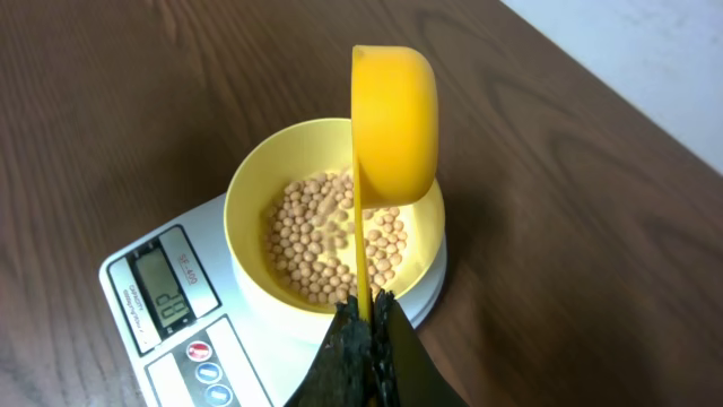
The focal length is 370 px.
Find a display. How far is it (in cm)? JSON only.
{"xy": [170, 304], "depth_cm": 23.2}
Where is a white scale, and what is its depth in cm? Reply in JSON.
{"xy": [215, 356], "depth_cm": 21.9}
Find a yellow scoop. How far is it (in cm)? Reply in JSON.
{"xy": [395, 124], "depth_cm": 12.4}
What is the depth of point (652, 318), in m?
0.27
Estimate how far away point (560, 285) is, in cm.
27.7
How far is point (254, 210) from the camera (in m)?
0.22
